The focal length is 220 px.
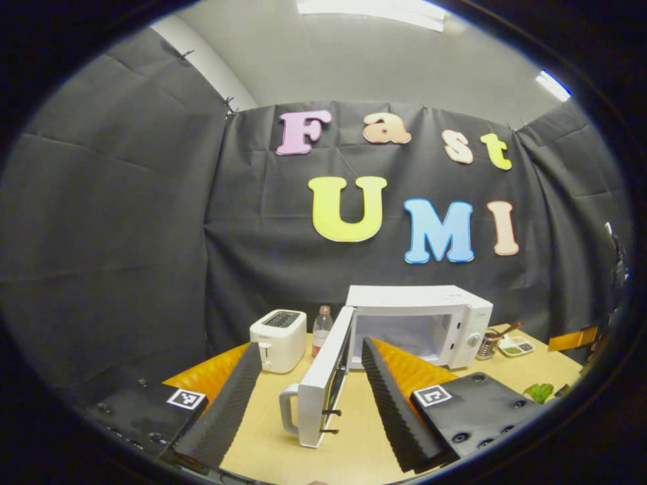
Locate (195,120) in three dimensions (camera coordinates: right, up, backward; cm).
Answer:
(-65.0, 72.7, -80.0)

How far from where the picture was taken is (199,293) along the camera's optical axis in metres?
0.843

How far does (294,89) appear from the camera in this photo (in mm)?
2083

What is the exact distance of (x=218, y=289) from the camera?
921 millimetres

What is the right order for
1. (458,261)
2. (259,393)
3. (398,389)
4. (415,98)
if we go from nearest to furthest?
1. (398,389)
2. (259,393)
3. (458,261)
4. (415,98)

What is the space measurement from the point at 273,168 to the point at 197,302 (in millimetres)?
813

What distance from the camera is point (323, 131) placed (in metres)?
1.036

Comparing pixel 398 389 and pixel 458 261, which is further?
pixel 458 261

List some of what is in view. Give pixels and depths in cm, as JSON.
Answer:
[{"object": "door", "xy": [320, 387], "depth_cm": 20.3}]

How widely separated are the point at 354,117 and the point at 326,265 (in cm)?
95.2

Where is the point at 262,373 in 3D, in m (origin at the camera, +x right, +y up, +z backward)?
(-0.182, -0.461, -0.533)

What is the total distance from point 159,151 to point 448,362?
1376mm

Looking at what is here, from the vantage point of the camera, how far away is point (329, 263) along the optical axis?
91.9cm

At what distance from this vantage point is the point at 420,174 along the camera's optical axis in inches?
37.15

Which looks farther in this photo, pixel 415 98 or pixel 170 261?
pixel 415 98

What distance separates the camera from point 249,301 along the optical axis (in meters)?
0.932

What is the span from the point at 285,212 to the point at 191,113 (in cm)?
80.8

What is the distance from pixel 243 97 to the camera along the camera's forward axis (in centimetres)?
203.0
